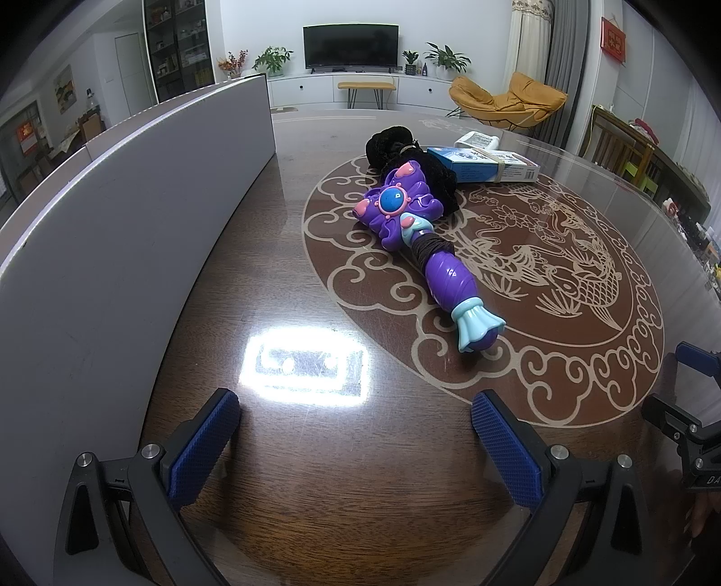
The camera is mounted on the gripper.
A string stretched from the white tube near column 475, row 140 to the purple toy wand near column 423, row 238 would measure 26.0 cm.
The distance from the camera to the point at column 450, row 466 is 10.0 cm.
Compared with the white tube near column 475, row 140, the point at column 470, row 106 is farther from the lens by 104.7 cm.
